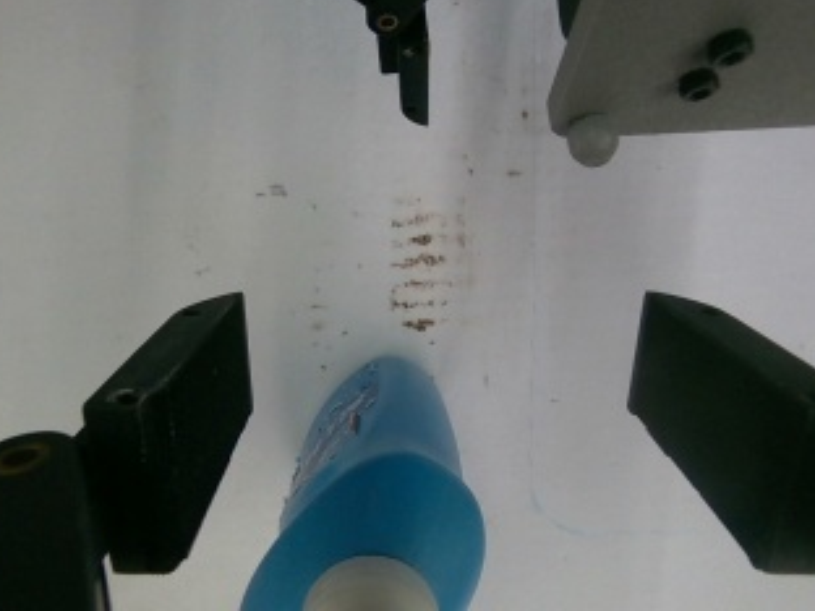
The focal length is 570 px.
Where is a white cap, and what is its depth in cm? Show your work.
Location: (367, 583)
Endpoints: (314, 583), (427, 583)
Size in pixels = 427 - 314 = 113 px
True size ≈ 2.6 cm
Depth = focal length * true size / size in pixels = 570 * 2.6 / 113 = 13.1 cm
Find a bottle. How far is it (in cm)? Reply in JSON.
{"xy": [380, 547], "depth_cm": 13.9}
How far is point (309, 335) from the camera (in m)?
0.31
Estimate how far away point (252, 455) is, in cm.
31.0
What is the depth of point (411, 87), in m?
0.16
